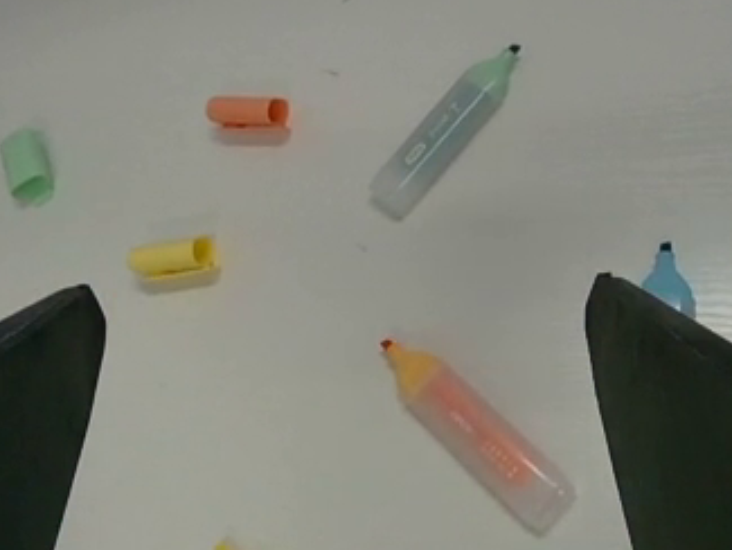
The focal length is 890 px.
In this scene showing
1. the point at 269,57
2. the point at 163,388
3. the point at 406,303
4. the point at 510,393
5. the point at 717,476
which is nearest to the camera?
the point at 717,476

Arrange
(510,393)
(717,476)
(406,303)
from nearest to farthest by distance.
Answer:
(717,476) < (510,393) < (406,303)

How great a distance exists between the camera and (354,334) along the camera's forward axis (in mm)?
416

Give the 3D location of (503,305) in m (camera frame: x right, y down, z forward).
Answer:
(0.061, 0.013, 0.397)

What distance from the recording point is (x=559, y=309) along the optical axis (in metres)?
0.388

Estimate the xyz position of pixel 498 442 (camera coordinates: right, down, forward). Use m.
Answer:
(0.054, 0.067, 0.366)

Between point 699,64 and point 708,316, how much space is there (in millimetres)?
123

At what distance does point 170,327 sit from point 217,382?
4.2cm

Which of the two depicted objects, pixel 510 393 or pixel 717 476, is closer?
pixel 717 476

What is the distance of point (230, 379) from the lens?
42.9 centimetres

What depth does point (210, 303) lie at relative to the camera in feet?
1.471

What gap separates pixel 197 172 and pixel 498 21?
18.0 cm

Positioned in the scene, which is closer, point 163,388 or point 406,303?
point 406,303

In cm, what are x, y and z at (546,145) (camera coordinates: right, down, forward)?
(8.5, -6.2, 41.8)

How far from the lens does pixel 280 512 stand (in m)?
0.398

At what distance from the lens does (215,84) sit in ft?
1.642

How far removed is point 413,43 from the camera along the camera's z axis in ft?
1.523

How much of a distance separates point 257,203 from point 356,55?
0.320 ft

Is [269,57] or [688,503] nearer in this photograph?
[688,503]

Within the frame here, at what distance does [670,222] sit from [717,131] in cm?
4.9

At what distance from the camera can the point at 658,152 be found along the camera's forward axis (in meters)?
0.398

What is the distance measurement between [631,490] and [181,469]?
324 mm

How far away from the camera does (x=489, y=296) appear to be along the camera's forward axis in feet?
1.315
